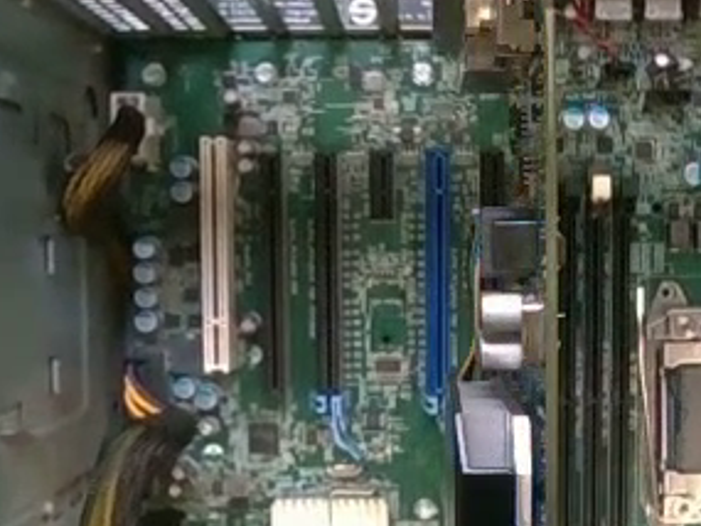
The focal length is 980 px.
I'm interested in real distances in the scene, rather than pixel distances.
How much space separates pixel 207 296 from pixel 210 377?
3.3cm

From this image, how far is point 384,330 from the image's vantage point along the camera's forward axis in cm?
36.6

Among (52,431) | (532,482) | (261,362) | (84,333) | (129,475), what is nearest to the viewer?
(532,482)

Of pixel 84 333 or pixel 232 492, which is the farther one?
pixel 232 492

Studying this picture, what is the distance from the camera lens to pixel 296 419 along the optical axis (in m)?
0.369

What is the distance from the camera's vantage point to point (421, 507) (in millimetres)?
366

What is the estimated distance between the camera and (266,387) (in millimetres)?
368

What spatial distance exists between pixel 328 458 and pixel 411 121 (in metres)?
0.130

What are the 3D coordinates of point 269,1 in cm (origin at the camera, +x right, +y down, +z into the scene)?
(-2.5, -8.4, 32.2)

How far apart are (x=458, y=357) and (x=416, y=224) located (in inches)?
2.05

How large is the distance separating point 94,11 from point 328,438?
0.170 meters

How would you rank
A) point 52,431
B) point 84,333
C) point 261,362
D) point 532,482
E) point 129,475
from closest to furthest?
1. point 532,482
2. point 129,475
3. point 52,431
4. point 84,333
5. point 261,362

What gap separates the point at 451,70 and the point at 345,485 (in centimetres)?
16.0

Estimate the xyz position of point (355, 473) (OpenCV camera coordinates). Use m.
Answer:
(0.002, 0.080, 0.367)

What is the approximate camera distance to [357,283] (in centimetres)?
36.6

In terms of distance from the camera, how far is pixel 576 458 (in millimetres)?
359

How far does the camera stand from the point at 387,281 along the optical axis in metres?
0.365

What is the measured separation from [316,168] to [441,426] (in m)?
0.107

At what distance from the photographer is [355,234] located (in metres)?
0.366

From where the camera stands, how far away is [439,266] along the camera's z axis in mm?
357

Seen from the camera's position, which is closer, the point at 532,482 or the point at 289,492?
the point at 532,482

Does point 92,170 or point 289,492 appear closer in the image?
point 92,170

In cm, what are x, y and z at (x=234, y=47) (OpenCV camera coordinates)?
(-4.2, -7.9, 36.9)
